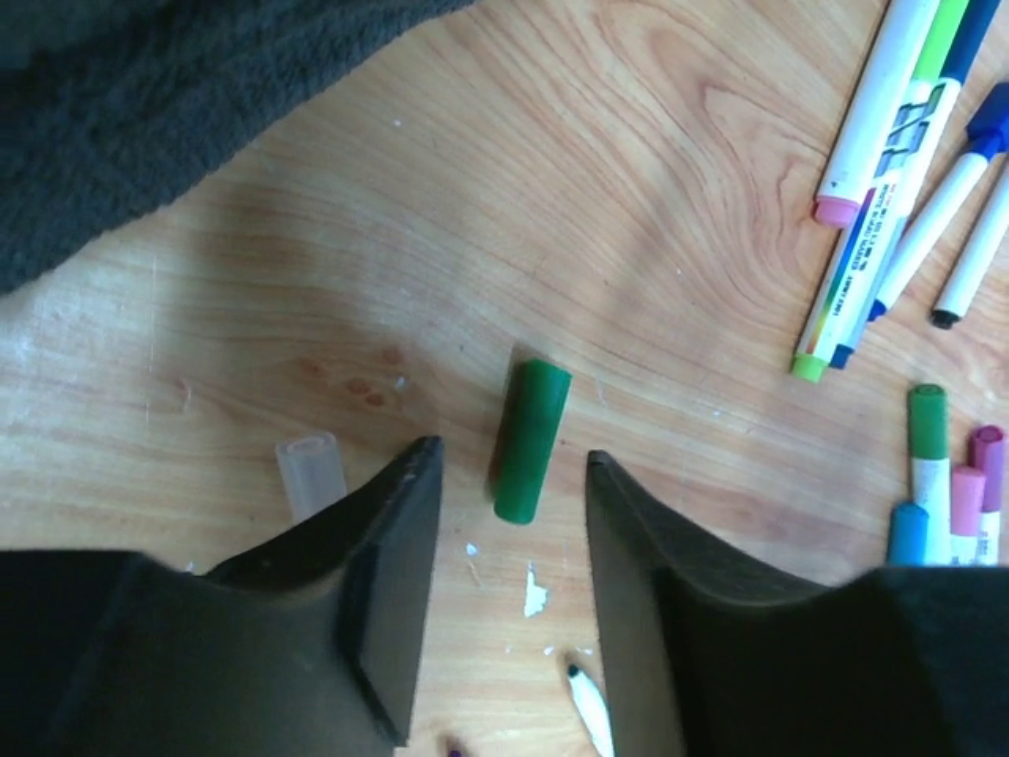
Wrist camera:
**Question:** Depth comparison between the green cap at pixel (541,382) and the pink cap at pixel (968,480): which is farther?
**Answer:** pink cap

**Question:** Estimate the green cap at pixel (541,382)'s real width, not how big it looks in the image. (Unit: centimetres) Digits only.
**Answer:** 1.3

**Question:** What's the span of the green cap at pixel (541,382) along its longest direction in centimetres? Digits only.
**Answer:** 4.2

